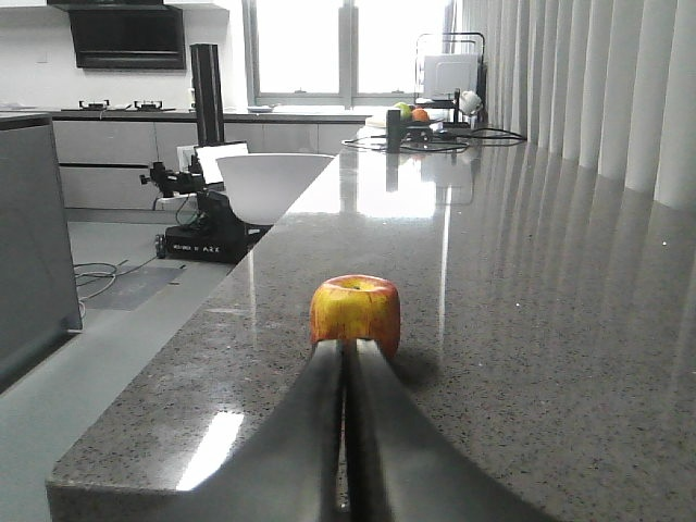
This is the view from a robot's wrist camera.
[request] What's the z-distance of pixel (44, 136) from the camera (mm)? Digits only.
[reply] 2140
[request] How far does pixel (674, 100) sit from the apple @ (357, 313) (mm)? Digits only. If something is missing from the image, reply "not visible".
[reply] 822
